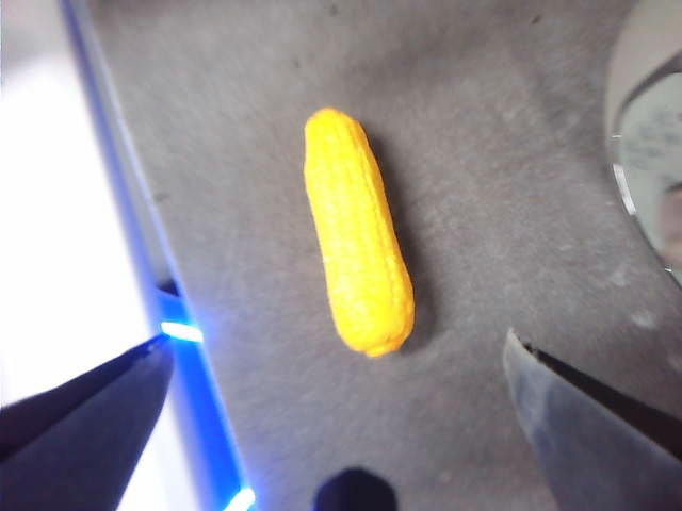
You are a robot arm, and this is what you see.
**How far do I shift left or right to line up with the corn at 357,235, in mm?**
right 4 millimeters

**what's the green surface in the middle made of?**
Surface is grey, not green; material unclear.

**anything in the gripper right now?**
No, the jaws are open and nothing is between the fingertips.

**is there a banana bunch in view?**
No, there's no banana bunch in view.

